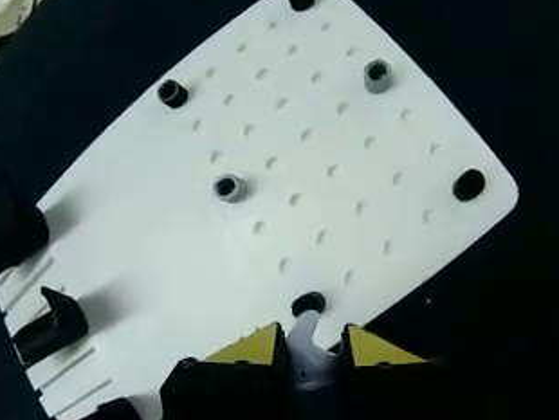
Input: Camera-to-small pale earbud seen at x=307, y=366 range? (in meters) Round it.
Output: approx. 0.11 meters
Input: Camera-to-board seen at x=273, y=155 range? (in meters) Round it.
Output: approx. 0.17 meters
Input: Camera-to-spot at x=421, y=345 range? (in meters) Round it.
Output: approx. 0.15 meters
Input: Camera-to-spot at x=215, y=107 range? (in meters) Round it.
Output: approx. 0.18 meters
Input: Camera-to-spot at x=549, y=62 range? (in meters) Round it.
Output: approx. 0.14 meters
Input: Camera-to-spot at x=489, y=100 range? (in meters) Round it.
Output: approx. 0.15 meters
